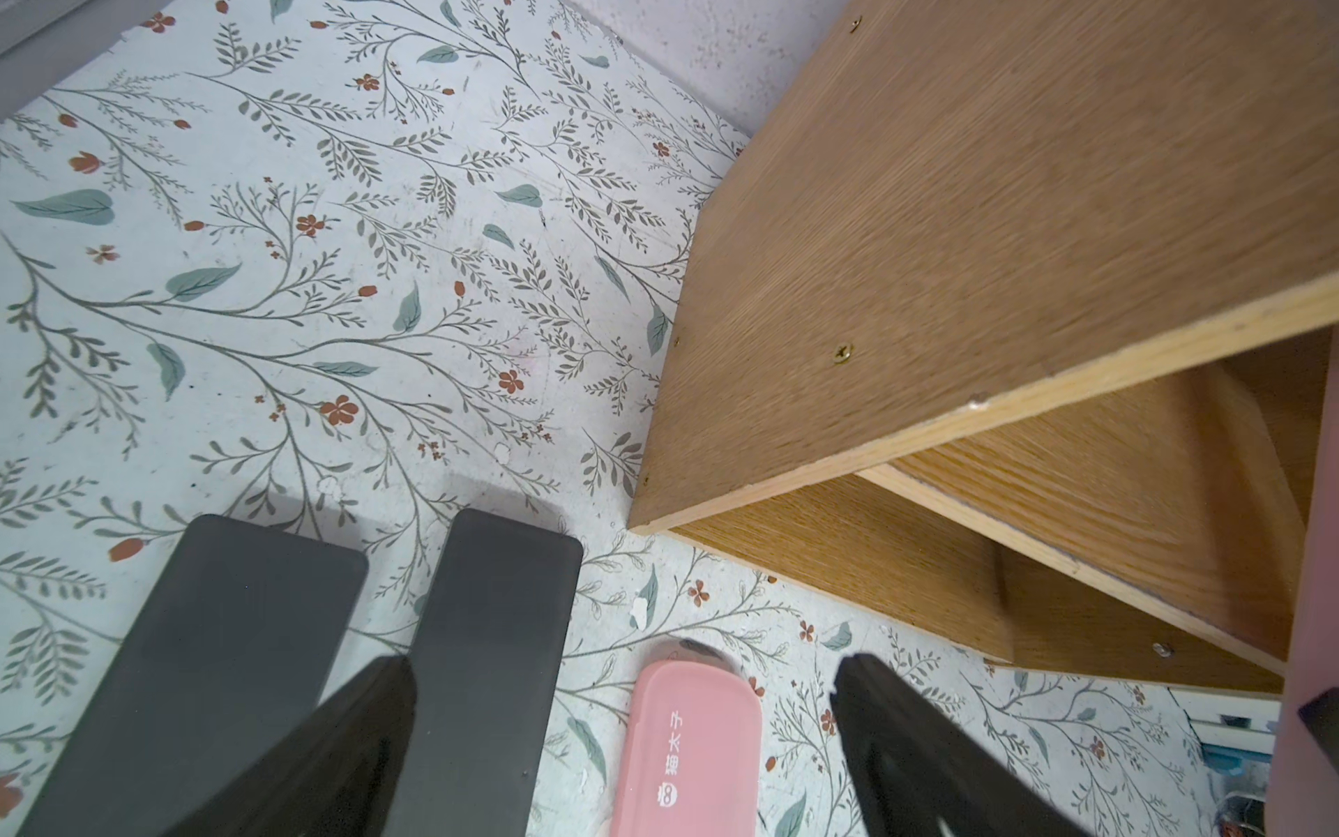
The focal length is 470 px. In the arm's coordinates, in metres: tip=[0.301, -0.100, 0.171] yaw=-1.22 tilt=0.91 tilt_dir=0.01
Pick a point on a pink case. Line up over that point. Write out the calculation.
Pink case: at (694, 722)
Where the gripper would land: (518, 642)
Offset right in the picture ≈ 0.097 m
Offset up in the picture ≈ -0.040 m
Picture right, in the arm's axes = (cos(yaw), sin(yaw)) = (cos(-1.22), sin(-1.22)) = (0.344, -0.939)
Picture up, in the arm's axes = (-sin(yaw), cos(yaw)) = (0.939, 0.344)
Move = offset right × picture right + offset up × picture up = 0.097 × (0.344, -0.939) + (-0.040) × (0.939, 0.344) = (-0.004, -0.105) m
Target = tip + move = (0.301, -0.100) + (-0.004, -0.105) = (0.297, -0.205) m
Distance to move = √((-0.004)² + (-0.105)²) = 0.105 m
Lined up already (within 0.02 m)? 0.105 ≥ 0.02, so no
